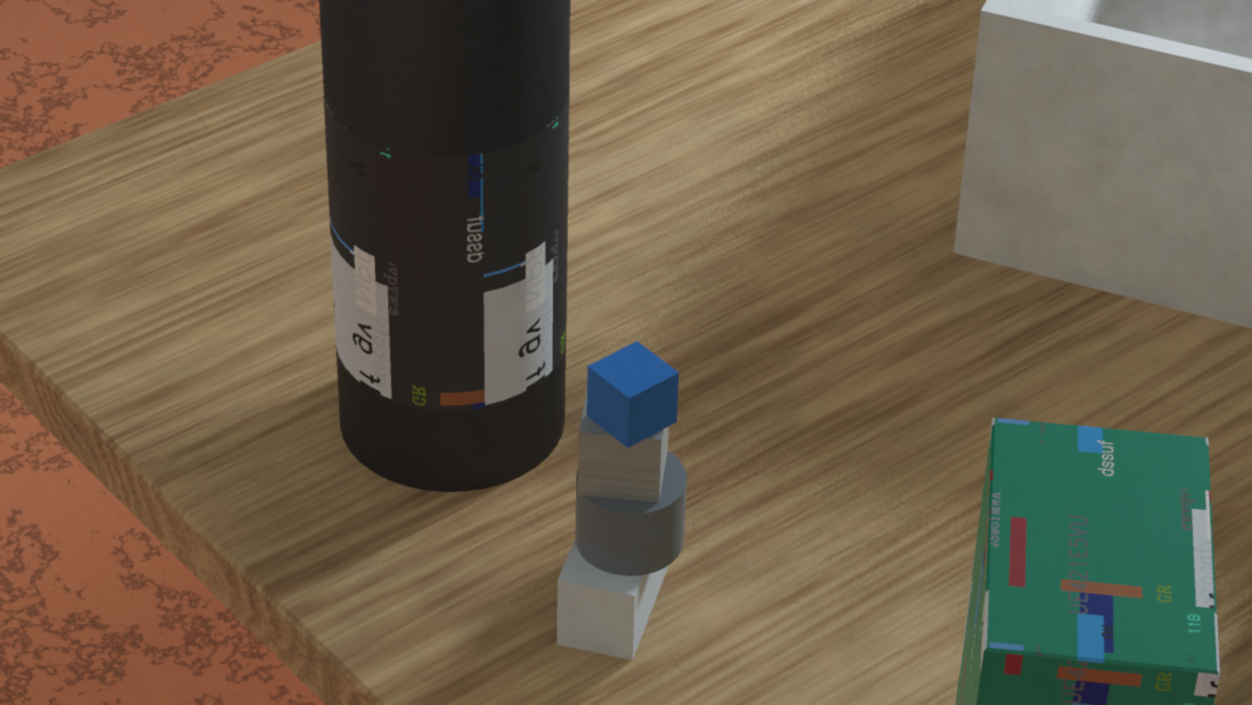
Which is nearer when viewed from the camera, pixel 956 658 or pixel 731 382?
pixel 956 658

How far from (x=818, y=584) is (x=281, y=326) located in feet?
0.84

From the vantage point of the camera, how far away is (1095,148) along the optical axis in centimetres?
120.1

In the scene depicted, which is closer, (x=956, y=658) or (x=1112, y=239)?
(x=956, y=658)

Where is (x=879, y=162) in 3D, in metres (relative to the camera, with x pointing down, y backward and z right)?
(-0.083, -1.309, 0.111)

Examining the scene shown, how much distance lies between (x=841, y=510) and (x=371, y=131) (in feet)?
0.78

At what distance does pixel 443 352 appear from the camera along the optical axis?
1090 mm

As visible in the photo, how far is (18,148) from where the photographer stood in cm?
249.7

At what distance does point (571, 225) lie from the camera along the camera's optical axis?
4.158 feet

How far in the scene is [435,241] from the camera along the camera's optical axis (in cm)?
105.9

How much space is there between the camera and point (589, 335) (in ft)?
3.97

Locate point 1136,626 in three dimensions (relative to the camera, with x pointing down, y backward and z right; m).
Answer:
(0.076, -0.827, 0.141)

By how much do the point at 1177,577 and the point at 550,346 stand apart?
0.34 m

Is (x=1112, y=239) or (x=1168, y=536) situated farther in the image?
(x=1112, y=239)

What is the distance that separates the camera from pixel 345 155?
1.06 metres

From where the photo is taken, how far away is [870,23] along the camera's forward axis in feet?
4.58

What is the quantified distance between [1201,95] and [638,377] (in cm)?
29.1
